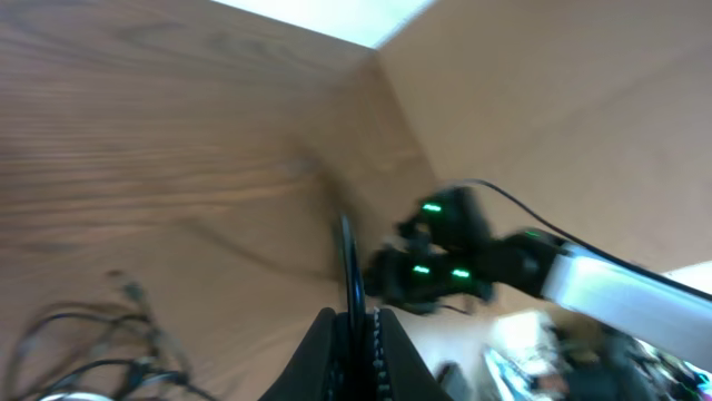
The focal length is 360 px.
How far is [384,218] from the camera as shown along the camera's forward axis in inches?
28.00

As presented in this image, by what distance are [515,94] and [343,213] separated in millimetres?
535

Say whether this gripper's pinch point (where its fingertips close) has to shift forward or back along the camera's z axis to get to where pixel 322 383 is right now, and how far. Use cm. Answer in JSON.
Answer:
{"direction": "back", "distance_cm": 3.5}

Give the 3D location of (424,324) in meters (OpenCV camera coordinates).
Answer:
(0.121, 0.227, 0.666)

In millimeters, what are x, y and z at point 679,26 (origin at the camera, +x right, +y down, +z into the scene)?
(613, -335, 685)

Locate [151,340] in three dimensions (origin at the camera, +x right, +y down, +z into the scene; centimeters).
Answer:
(-19.2, 12.9, 33.3)

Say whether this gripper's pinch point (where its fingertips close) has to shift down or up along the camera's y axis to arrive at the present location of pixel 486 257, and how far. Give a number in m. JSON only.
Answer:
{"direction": "down", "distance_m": 0.026}

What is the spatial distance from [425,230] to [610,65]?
635 millimetres

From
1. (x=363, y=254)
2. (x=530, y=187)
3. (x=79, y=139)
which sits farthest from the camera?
(x=530, y=187)

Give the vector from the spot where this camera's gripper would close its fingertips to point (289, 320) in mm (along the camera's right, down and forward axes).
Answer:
(-86, 116, 359)

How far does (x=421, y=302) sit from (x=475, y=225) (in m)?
0.13

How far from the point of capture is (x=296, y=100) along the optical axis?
0.65 meters

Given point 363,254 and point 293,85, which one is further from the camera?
point 293,85

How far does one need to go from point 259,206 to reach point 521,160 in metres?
0.66

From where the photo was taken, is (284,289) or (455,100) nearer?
(284,289)

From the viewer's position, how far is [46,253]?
0.987 ft

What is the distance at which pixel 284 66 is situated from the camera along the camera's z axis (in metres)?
0.67

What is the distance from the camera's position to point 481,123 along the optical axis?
2.969 ft

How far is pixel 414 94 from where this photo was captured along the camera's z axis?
97.8cm

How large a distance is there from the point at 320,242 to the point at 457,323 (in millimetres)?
388

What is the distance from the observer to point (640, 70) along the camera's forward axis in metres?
0.73

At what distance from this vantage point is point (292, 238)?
1.681 ft

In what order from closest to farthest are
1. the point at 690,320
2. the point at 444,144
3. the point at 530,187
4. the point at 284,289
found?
1. the point at 690,320
2. the point at 284,289
3. the point at 530,187
4. the point at 444,144

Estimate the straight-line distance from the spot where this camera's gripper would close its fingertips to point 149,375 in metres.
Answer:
0.32

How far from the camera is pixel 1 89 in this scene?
1.067 feet

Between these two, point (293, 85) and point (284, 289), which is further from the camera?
point (293, 85)

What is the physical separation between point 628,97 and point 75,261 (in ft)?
3.13
